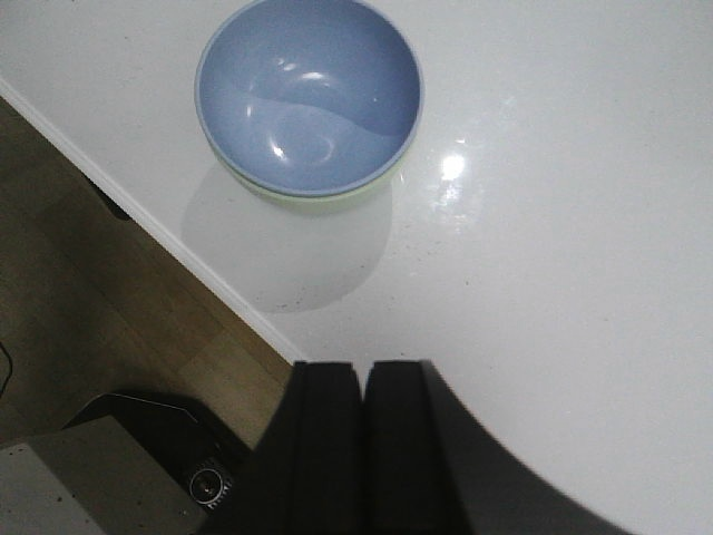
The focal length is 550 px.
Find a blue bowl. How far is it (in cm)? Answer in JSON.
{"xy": [308, 84], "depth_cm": 39.2}
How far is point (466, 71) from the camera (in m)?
0.440
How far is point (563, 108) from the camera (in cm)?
42.8
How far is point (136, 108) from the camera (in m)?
0.416
